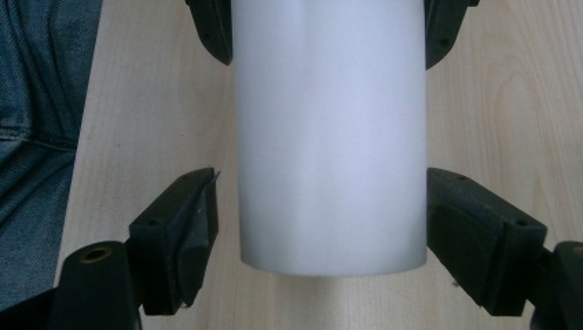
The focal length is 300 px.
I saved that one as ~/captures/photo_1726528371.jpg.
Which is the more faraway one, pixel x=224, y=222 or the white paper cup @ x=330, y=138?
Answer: pixel x=224, y=222
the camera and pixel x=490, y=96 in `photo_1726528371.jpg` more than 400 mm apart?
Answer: no
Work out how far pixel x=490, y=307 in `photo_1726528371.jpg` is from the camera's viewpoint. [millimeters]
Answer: 70 mm
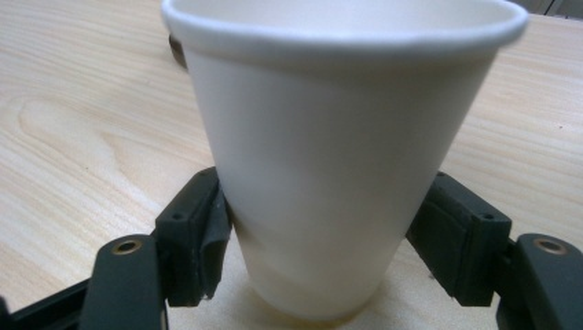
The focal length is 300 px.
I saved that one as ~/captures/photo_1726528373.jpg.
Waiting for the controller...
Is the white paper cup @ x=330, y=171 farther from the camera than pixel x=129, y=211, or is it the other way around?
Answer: pixel x=129, y=211
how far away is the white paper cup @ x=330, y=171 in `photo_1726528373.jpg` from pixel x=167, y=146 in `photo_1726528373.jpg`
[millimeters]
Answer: 142 mm
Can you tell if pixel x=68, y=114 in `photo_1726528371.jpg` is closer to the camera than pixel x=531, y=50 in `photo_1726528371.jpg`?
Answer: no
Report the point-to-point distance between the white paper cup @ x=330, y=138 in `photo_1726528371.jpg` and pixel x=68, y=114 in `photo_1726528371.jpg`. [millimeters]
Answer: 258 mm
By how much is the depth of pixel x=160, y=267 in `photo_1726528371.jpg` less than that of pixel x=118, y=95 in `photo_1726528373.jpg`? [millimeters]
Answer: 139 mm
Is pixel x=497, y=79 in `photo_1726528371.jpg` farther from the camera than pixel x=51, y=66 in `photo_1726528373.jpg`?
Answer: no
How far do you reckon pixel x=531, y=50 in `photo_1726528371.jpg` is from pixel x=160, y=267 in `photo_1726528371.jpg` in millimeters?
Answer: 245 mm
